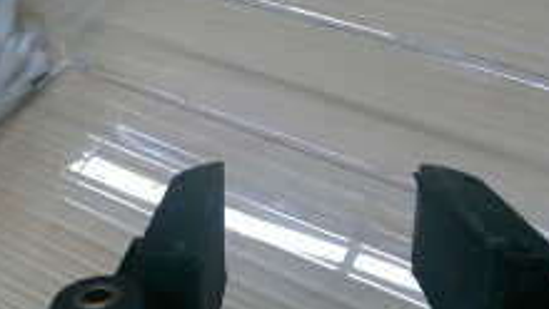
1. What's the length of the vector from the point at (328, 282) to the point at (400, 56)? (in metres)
roughly 0.128 m
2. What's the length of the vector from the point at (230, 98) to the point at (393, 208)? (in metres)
roughly 0.097 m
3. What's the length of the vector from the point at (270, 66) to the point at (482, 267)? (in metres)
roughly 0.218 m
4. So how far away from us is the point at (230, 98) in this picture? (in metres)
roughly 0.271 m
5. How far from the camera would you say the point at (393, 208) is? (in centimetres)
roughly 22.9 cm
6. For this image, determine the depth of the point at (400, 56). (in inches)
roughly 11.0 in
